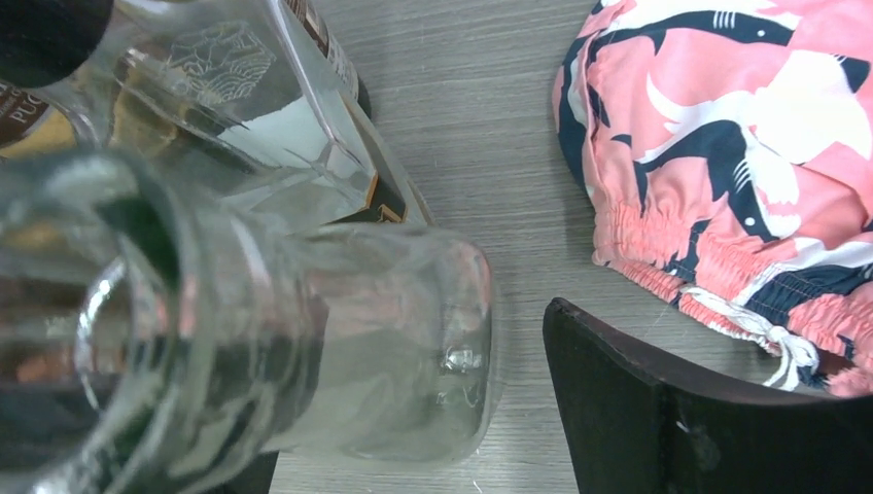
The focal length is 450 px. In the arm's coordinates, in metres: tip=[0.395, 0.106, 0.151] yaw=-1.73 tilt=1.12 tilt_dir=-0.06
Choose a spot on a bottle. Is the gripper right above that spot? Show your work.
Bottle: at (195, 81)
Where the gripper would land: (471, 329)
Error right in the picture ≈ -0.036 m
Error up in the picture ≈ 0.044 m
Picture right, in the arm's axes = (cos(yaw), sin(yaw)) = (cos(-1.73), sin(-1.73)) = (-0.159, -0.987)
Picture up, in the arm's axes = (-sin(yaw), cos(yaw)) = (0.987, -0.159)
Move = error right × picture right + error up × picture up = -0.036 × (-0.159, -0.987) + 0.044 × (0.987, -0.159) = (0.049, 0.029) m
Goal = tip + move = (0.395, 0.106) + (0.049, 0.029) = (0.444, 0.135) m
Length of the move = √(0.049² + 0.029²) = 0.057 m
Lined up (within 0.02 m)? 0.057 ≥ 0.02, so no
